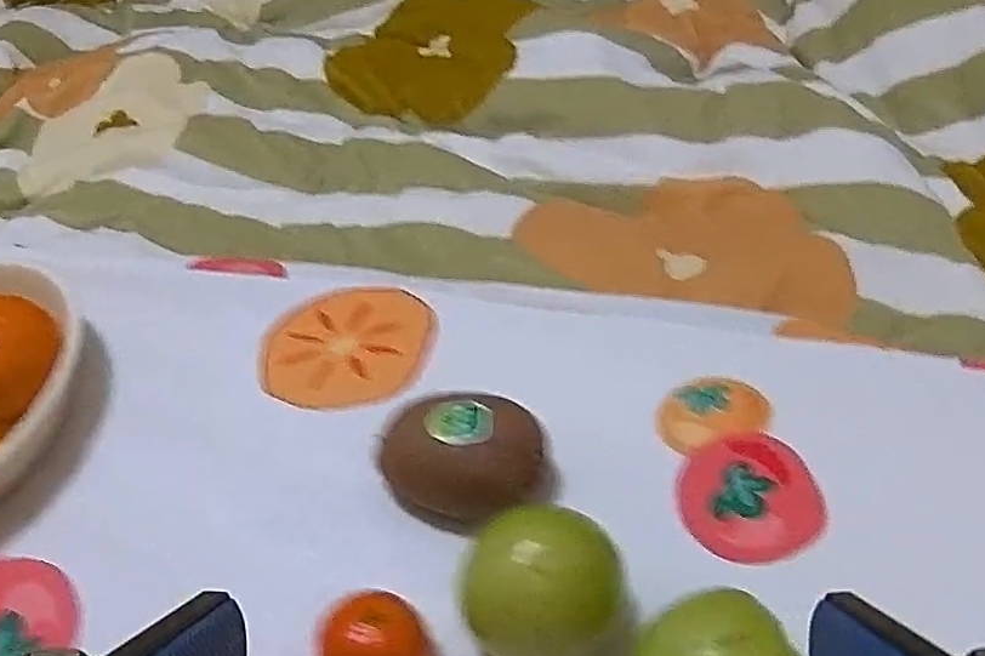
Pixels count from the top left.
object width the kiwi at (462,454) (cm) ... 6
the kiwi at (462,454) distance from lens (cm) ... 32
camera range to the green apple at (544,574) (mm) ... 270
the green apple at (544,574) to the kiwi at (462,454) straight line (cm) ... 7
